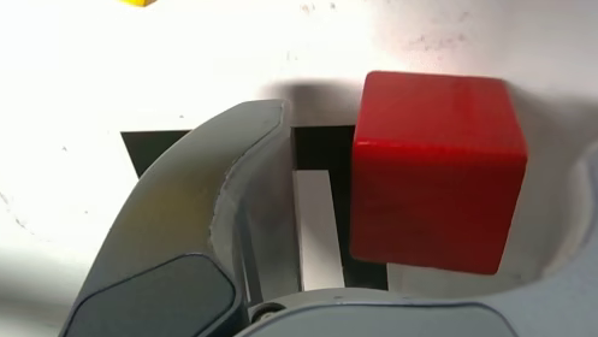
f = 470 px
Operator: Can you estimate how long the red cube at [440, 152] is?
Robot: Roughly 0.054 m.
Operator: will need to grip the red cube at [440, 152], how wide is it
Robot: It measures about 0.038 m.
